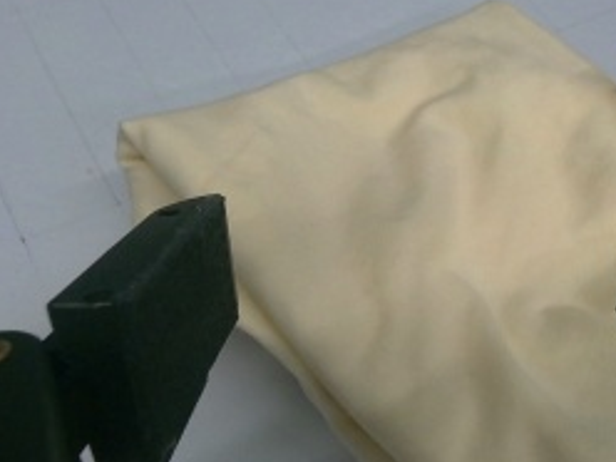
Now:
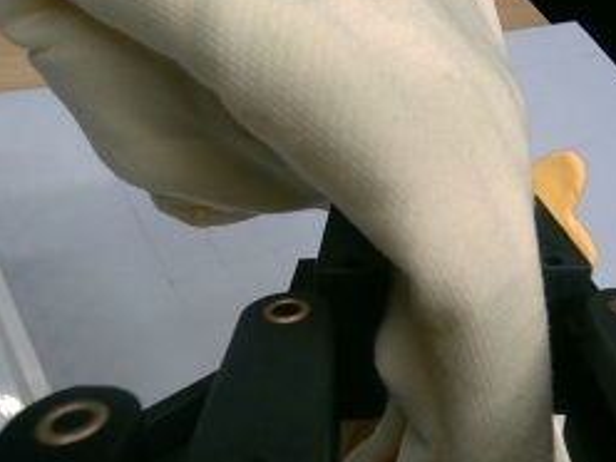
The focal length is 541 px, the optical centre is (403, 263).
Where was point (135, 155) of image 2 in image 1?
moved
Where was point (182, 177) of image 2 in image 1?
moved
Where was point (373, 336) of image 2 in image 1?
moved
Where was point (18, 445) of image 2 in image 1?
on the gripper
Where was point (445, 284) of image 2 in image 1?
moved
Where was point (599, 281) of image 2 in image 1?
out of view
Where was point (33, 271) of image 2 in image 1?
out of view
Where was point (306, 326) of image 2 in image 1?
on the gripper
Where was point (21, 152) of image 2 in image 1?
out of view
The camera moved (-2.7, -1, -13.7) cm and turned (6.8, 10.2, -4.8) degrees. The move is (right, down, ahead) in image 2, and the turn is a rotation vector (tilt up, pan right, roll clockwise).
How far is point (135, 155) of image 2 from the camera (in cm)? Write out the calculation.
In image 1: it moved, so can't triangulate
Estimated depth ≈ 9.6 cm
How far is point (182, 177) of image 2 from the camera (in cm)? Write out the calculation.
In image 1: it moved, so can't triangulate
Estimated depth ≈ 9.9 cm
